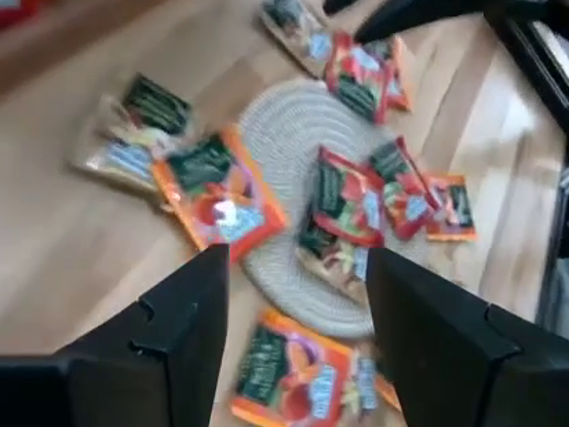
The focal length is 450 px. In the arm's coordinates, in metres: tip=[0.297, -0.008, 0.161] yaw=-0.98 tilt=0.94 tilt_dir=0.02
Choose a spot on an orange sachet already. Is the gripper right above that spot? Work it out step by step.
Orange sachet already: at (218, 194)
Where the gripper would land: (100, 325)
Error right in the picture ≈ 0.056 m
Error up in the picture ≈ 0.080 m
Picture right, in the arm's axes = (cos(yaw), sin(yaw)) = (cos(-0.98), sin(-0.98)) = (0.557, -0.830)
Picture up, in the arm's axes = (-sin(yaw), cos(yaw)) = (0.830, 0.557)
Move = error right * picture right + error up * picture up = 0.056 * (0.557, -0.830) + 0.080 * (0.830, 0.557) = (0.098, -0.002) m
Target = tip + move = (0.297, -0.008) + (0.098, -0.002) = (0.395, -0.010) m
Distance to move = sqrt(0.098^2 + (-0.002)^2) = 0.098 m
Lined up (within 0.02 m)? 0.098 >= 0.02, so no
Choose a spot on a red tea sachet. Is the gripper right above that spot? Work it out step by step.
Red tea sachet: at (347, 210)
Where the gripper would land: (100, 325)
Error right in the picture ≈ 0.159 m
Error up in the picture ≈ 0.091 m
Picture right, in the arm's axes = (cos(yaw), sin(yaw)) = (cos(-0.98), sin(-0.98)) = (0.557, -0.830)
Picture up, in the arm's axes = (-sin(yaw), cos(yaw)) = (0.830, 0.557)
Move = error right * picture right + error up * picture up = 0.159 * (0.557, -0.830) + 0.091 * (0.830, 0.557) = (0.164, -0.081) m
Target = tip + move = (0.297, -0.008) + (0.164, -0.081) = (0.461, -0.089) m
Distance to move = sqrt(0.164^2 + (-0.081)^2) = 0.183 m
Lined up (within 0.02 m)? 0.183 >= 0.02, so no
